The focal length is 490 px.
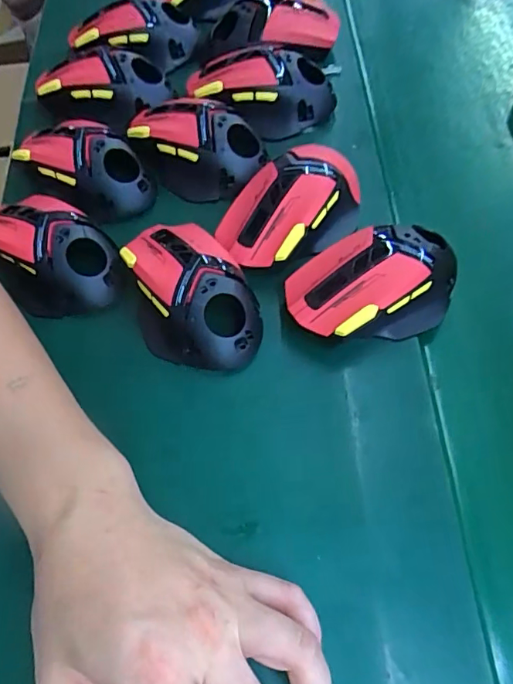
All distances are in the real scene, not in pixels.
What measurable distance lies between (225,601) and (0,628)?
0.360 ft

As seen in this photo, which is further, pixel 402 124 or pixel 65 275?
pixel 402 124

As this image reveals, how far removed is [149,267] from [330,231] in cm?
13.1

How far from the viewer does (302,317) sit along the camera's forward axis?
0.312 m

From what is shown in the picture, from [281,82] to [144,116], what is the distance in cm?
10.9

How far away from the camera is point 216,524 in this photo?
0.260 meters

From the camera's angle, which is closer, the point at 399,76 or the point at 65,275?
the point at 65,275

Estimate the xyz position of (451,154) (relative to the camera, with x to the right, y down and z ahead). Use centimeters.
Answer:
(15.4, -14.4, 43.4)

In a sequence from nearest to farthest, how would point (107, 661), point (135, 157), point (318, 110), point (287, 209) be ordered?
point (107, 661), point (287, 209), point (135, 157), point (318, 110)

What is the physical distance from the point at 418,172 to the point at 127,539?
361 mm

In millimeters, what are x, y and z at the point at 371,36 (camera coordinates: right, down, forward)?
(105, -280, 523)

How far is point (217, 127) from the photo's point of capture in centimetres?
37.9

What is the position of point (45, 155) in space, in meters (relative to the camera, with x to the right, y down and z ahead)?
(-0.153, -0.130, 0.366)

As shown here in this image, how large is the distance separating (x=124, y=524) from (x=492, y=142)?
0.409m

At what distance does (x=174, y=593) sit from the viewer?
19.6 centimetres

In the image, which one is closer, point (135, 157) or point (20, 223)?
point (20, 223)

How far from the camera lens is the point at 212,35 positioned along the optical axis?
0.468m

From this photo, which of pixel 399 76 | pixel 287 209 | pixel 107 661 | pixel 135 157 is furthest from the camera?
pixel 399 76

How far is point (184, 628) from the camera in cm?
18.4

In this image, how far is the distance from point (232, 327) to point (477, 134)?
28.6cm

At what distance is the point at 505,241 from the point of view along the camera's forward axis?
1.437ft

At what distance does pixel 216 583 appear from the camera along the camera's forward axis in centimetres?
20.9

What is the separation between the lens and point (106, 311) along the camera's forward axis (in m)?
0.331
